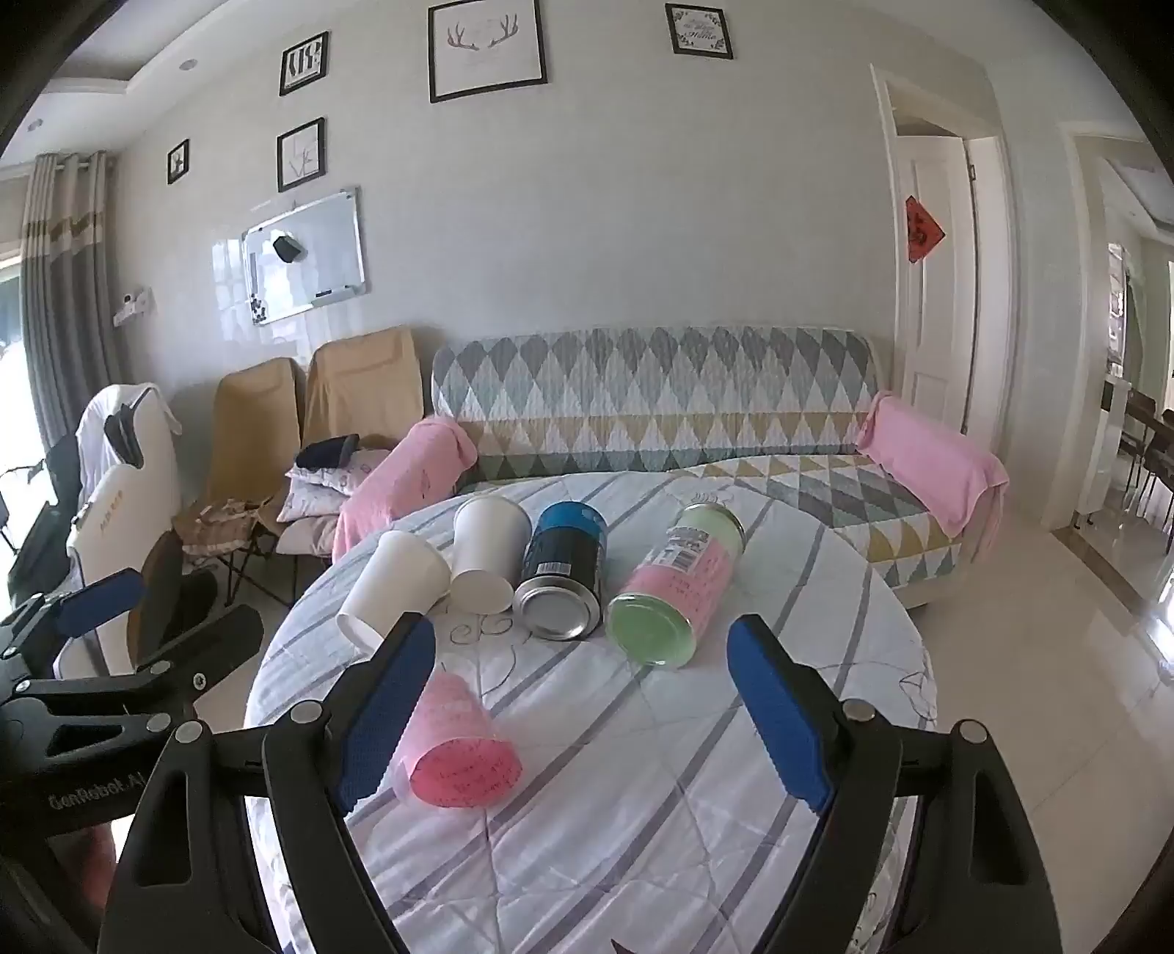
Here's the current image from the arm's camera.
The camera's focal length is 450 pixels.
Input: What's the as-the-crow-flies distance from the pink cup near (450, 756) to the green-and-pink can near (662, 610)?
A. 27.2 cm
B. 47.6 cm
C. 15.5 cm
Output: C. 15.5 cm
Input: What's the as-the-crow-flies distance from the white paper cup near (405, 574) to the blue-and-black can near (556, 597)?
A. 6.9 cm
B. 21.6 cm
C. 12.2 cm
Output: C. 12.2 cm
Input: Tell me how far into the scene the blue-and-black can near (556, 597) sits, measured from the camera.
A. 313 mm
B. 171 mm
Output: A. 313 mm
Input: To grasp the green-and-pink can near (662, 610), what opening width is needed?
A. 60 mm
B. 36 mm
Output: A. 60 mm
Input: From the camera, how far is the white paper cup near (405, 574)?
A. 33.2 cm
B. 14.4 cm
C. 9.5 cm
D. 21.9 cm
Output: A. 33.2 cm
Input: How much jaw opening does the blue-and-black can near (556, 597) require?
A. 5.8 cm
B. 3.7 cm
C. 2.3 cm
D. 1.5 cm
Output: A. 5.8 cm
